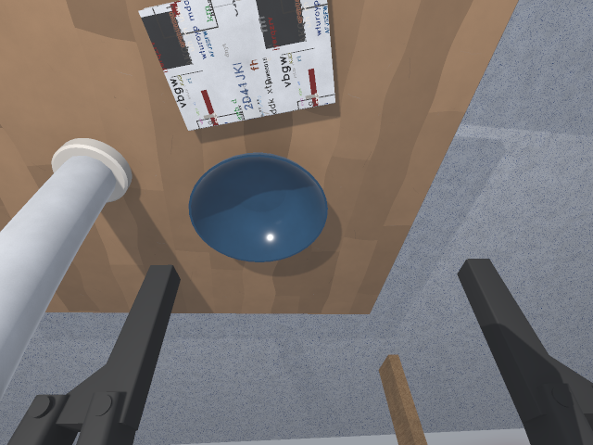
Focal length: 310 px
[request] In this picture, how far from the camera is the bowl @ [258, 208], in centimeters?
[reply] It's about 48 cm away.
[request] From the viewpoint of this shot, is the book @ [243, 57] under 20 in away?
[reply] Yes
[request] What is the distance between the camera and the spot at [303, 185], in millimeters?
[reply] The camera is 444 mm from the spot at [303, 185].
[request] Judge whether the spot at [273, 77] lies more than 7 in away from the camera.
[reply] Yes
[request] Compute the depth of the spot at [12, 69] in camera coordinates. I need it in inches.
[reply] 13 in, roughly.
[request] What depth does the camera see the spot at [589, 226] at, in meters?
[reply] Its depth is about 1.75 m.
